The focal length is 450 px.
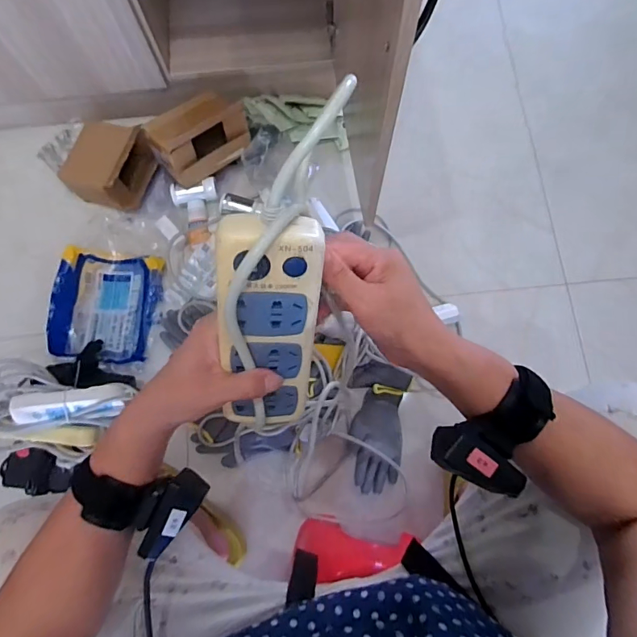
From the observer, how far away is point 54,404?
29.29 inches

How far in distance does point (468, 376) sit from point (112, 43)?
3.006 feet

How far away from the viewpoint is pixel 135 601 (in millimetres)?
411

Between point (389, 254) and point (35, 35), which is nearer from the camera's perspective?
point (389, 254)

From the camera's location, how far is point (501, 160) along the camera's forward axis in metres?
1.03

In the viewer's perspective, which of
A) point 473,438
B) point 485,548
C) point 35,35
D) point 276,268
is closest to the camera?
point 276,268

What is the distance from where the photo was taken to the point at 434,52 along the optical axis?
104.6 centimetres

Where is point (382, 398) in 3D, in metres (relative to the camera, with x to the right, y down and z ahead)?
(0.127, 0.158, 0.887)

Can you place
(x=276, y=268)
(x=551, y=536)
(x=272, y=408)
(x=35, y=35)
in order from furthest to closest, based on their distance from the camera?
(x=35, y=35) > (x=551, y=536) > (x=272, y=408) > (x=276, y=268)

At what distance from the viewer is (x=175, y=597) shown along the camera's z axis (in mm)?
434

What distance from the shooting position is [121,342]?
0.94 metres

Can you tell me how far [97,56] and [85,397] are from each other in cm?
65.7

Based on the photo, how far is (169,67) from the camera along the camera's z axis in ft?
3.18

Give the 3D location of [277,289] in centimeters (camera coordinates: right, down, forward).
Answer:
(-2.6, -1.9, 29.0)

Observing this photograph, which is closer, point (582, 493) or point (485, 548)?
point (582, 493)

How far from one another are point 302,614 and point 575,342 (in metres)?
0.79

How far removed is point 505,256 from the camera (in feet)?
3.41

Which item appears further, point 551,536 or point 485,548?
point 485,548

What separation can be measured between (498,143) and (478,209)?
15.2 cm

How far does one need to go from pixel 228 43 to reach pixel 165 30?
13.1 cm

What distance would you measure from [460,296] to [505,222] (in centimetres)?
24.7

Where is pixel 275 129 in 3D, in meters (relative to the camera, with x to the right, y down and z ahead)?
(-0.095, -0.415, 0.985)

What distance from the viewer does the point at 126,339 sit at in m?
0.94
